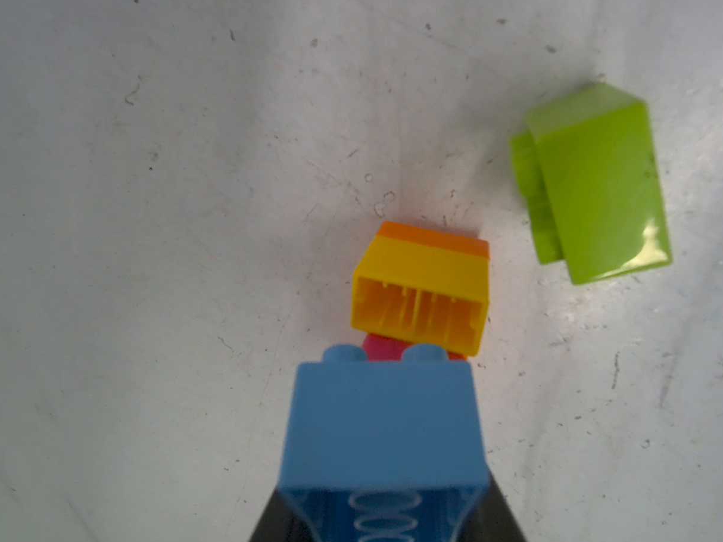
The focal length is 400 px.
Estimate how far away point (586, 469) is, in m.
0.14
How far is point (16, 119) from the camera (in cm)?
13.0
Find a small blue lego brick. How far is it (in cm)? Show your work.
Location: (402, 401)
Endpoints: (283, 456), (484, 453)
Size in the image = sqrt((484 - 283)^2 + (456 - 453)^2) = 201 px
Physical size ≈ 3.0 cm
Depth = focal length * physical size / size in the image = 400 * 3.0 / 201 = 6.0 cm
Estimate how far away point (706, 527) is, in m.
0.14
